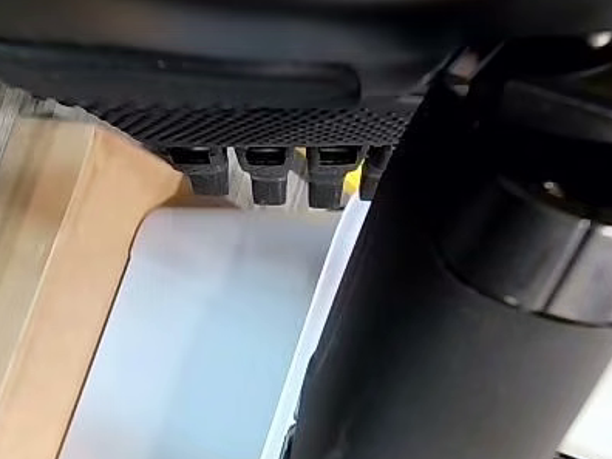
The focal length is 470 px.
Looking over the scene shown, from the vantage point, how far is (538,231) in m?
0.057

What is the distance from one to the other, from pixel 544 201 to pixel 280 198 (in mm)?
149

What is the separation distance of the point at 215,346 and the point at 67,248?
0.707 feet

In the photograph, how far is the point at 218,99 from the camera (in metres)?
0.070

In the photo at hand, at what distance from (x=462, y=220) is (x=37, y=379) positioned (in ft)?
1.953

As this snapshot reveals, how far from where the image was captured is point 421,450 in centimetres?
7.3

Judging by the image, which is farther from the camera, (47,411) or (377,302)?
(47,411)

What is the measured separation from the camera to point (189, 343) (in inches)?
18.56

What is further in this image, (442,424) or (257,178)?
(257,178)

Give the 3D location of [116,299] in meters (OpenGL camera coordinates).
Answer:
(-0.224, -0.083, -0.553)

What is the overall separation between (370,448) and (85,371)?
584 millimetres

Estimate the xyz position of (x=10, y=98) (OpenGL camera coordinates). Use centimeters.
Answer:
(-37.8, 16.7, -60.4)

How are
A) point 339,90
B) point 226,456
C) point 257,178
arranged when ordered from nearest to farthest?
point 339,90
point 257,178
point 226,456

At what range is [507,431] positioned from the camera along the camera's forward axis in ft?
0.228

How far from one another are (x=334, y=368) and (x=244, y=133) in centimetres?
5.2

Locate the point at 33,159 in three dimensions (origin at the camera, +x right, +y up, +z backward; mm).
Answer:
(-324, 82, -561)

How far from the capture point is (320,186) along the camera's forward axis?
17.3 cm

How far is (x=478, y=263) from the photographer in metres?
0.060

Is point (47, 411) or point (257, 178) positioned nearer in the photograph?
point (257, 178)

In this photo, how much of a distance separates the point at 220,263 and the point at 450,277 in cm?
43.5

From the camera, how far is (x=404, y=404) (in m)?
0.071

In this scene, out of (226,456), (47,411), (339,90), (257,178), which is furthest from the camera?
(47,411)

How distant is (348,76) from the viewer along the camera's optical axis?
6.1 cm
